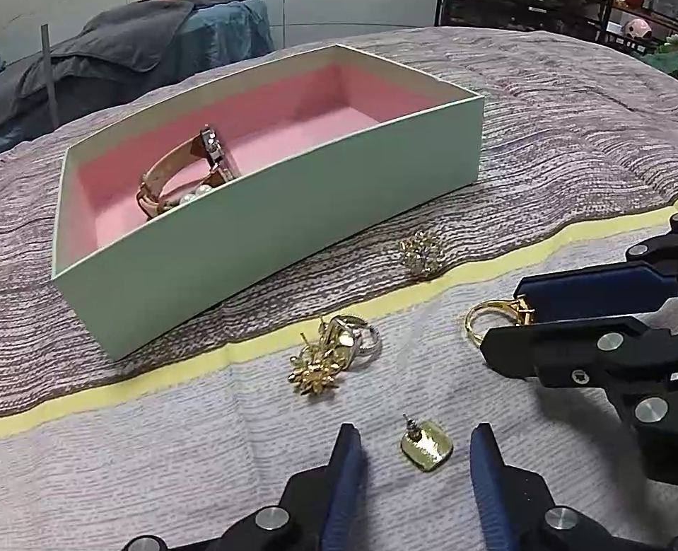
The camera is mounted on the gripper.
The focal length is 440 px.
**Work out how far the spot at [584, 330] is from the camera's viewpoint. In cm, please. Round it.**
Approx. 10 centimetres

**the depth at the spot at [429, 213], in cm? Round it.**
Approx. 20 centimetres

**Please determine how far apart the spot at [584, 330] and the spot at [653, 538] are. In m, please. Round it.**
Approx. 0.06 metres

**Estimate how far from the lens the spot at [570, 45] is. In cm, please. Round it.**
Approx. 44 centimetres

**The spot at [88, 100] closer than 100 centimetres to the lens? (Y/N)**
Y

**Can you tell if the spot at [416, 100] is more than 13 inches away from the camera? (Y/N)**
N

